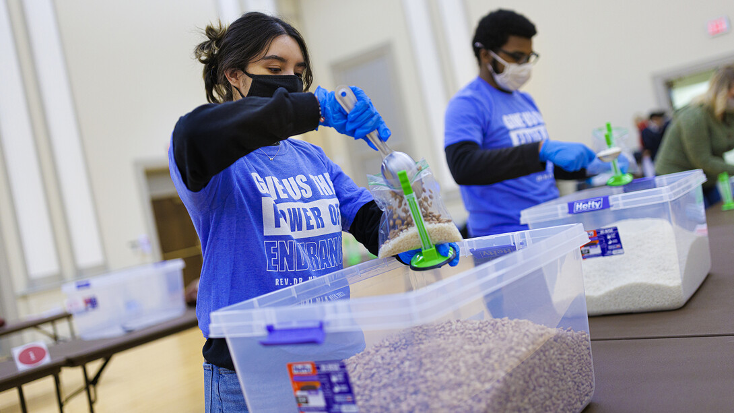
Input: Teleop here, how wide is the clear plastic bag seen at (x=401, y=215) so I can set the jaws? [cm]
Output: 17.2 cm
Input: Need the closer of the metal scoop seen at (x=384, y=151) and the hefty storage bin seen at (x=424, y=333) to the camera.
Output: The hefty storage bin
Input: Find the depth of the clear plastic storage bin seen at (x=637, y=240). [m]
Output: 1.895 m
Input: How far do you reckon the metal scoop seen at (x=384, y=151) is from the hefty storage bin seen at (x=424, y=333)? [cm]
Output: 43.4 cm
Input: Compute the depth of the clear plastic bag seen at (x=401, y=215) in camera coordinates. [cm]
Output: 140.8 cm
